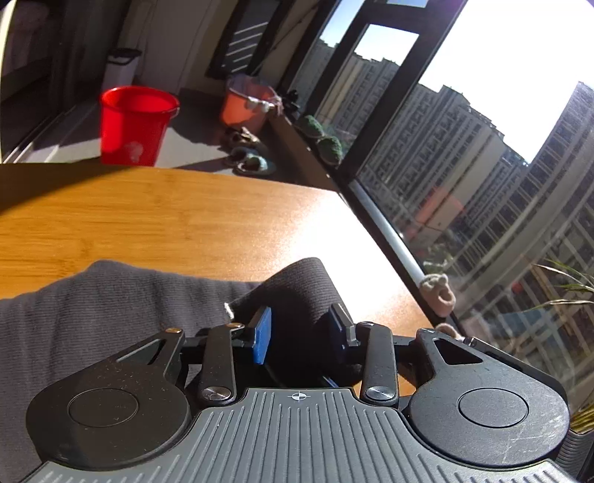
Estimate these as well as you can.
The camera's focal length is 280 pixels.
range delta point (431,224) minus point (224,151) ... -52.5 centimeters.
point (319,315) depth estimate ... 14.3 centimeters.
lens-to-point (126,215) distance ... 20.7 centimeters.
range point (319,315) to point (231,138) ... 167.3 centimeters.
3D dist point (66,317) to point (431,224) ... 115.5 centimeters.
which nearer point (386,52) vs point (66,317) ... Point (66,317).
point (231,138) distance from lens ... 159.8 centimeters.
